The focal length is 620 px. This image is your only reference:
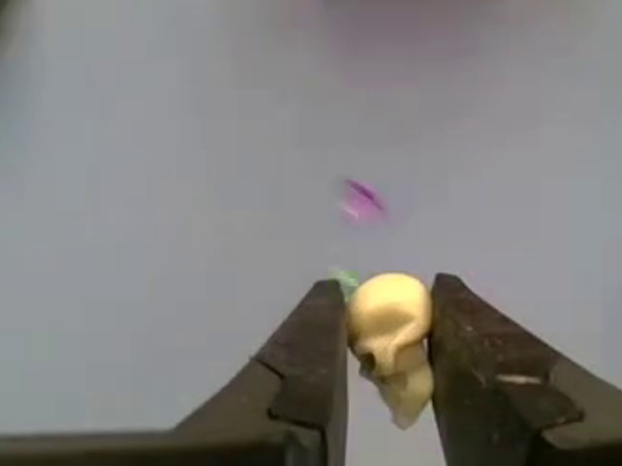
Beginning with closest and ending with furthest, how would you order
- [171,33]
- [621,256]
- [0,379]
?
[0,379] → [621,256] → [171,33]

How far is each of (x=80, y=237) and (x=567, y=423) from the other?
0.305 metres

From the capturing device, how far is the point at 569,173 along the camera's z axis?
348 mm

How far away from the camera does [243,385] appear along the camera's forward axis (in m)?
0.069

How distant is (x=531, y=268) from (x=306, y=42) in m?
0.182

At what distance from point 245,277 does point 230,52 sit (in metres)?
0.133

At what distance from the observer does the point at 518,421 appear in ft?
0.218

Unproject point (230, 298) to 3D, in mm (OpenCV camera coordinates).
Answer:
(-41, 34, 323)

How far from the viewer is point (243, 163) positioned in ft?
1.123

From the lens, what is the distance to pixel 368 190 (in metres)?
0.341

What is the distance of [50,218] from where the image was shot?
331 millimetres

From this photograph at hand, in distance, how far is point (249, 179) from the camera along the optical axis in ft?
1.116

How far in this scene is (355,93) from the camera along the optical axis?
356 millimetres

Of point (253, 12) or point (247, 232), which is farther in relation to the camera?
point (253, 12)

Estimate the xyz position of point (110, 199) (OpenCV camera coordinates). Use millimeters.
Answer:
(-107, -18, 334)

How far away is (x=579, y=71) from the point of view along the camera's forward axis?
36.6 centimetres

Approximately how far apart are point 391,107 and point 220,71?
0.329 ft

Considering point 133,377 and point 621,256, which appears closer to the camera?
point 133,377

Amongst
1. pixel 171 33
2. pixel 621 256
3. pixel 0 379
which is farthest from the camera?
pixel 171 33

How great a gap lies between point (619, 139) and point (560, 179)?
0.046m

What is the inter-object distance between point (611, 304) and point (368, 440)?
15.0 cm

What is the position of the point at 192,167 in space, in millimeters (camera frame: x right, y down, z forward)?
(-65, -36, 340)

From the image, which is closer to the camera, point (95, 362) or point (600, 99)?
point (95, 362)
